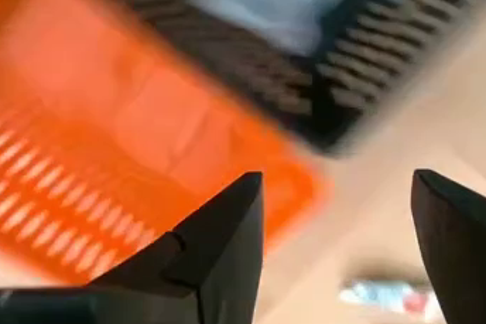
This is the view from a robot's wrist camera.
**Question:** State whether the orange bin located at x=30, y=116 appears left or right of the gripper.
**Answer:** I'd say left.

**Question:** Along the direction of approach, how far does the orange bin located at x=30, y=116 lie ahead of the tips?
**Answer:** Approx. 10.4 centimeters.

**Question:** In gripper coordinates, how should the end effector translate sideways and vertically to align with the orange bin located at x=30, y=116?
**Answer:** Go 13.5 centimeters to the left and 2.3 centimeters down.

